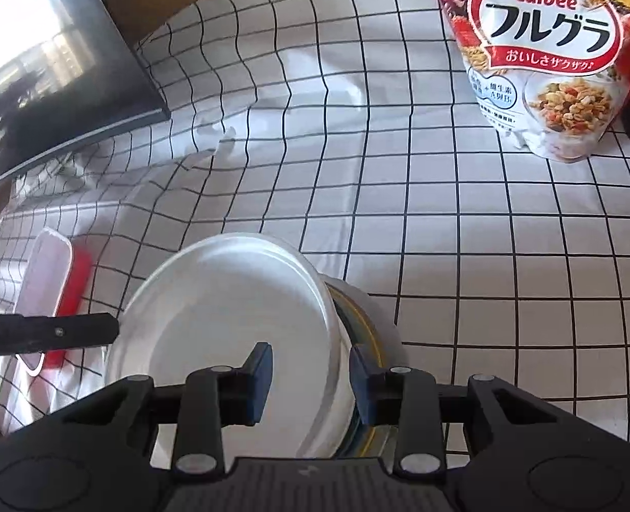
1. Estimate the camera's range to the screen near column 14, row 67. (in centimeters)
34.8 cm.
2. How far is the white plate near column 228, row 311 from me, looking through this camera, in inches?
7.8 in.
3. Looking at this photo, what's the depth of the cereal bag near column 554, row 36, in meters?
0.235 m.
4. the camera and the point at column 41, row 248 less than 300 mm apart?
No.
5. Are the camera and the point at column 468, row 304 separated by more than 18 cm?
Yes.
